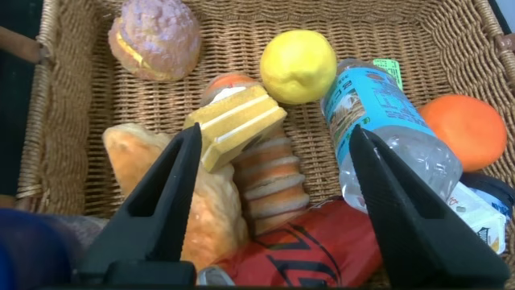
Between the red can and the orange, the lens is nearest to the red can.
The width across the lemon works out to 6 centimetres.
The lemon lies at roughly 20 centimetres from the camera.
